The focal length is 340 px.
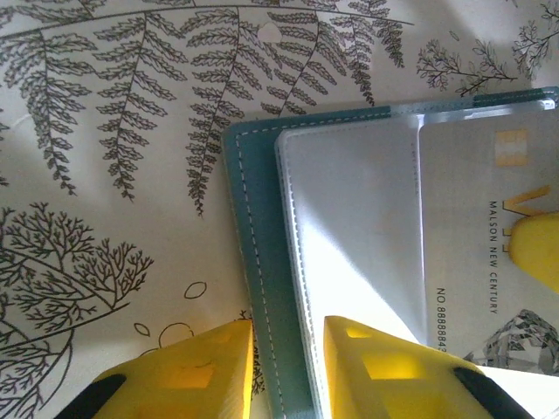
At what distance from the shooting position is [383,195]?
108mm

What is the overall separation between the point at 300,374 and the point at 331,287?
2.9 centimetres

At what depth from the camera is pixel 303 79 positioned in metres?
0.102

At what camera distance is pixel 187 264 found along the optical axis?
91 mm

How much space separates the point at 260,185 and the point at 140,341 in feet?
0.169

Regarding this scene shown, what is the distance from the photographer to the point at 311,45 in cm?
10.3

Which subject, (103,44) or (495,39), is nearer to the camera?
(103,44)

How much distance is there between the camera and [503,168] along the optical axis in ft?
0.346

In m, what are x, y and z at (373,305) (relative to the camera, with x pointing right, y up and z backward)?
(0.029, -0.031, -0.110)

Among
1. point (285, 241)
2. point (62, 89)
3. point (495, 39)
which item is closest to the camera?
point (62, 89)

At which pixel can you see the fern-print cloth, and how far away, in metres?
[105,131], 0.080 metres

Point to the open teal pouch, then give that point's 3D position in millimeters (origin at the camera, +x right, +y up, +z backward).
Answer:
[253,262], at (-8, -15, -96)

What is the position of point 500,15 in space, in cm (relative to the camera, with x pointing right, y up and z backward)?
(9.0, 8.1, -13.9)

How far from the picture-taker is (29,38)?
73 millimetres

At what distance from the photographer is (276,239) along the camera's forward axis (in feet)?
0.317

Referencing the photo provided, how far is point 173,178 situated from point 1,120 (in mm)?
37

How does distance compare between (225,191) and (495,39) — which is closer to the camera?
(225,191)

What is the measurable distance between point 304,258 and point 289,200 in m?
0.018

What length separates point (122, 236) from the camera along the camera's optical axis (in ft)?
0.275
